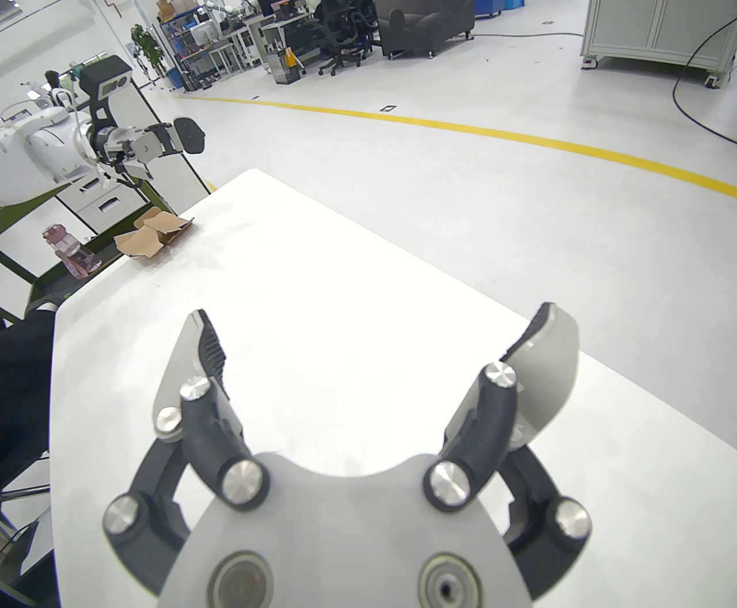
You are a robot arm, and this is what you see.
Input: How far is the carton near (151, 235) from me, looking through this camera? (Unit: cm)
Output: 56.2 cm
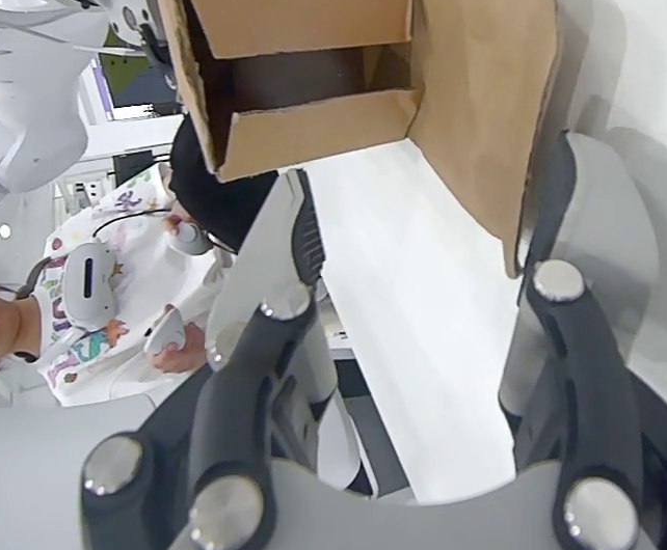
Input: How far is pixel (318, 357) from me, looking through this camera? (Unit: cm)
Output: 9.3 cm
